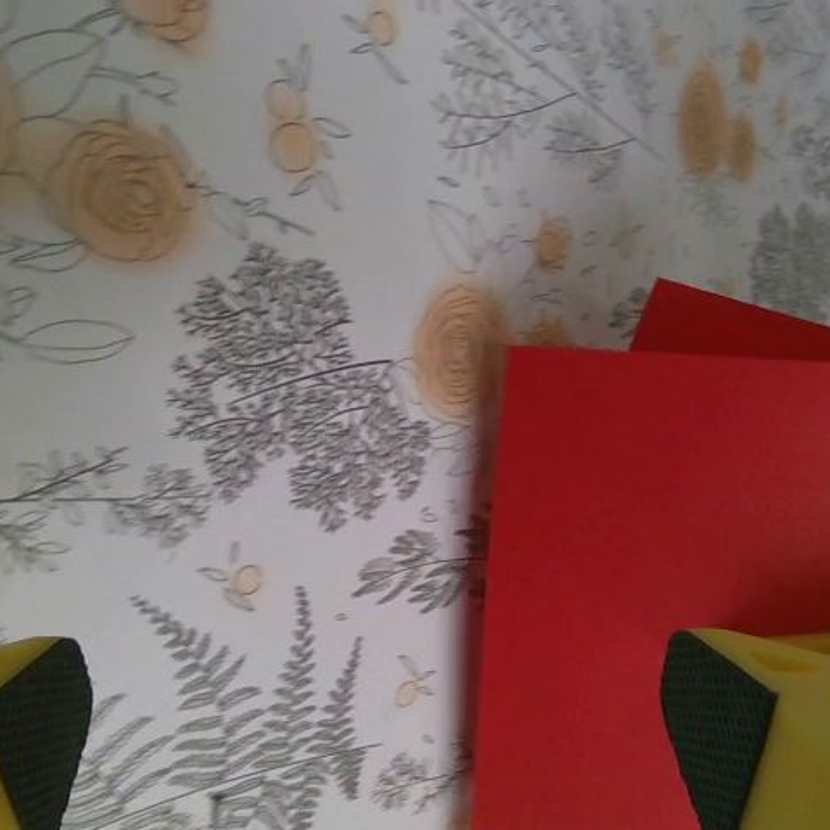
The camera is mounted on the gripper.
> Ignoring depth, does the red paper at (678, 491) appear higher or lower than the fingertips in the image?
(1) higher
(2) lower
1
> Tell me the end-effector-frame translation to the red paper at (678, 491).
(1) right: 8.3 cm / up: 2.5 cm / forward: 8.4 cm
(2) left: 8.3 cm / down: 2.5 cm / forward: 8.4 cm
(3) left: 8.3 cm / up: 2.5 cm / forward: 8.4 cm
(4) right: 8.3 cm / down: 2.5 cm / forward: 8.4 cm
4
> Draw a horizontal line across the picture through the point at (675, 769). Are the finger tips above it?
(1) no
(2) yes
2
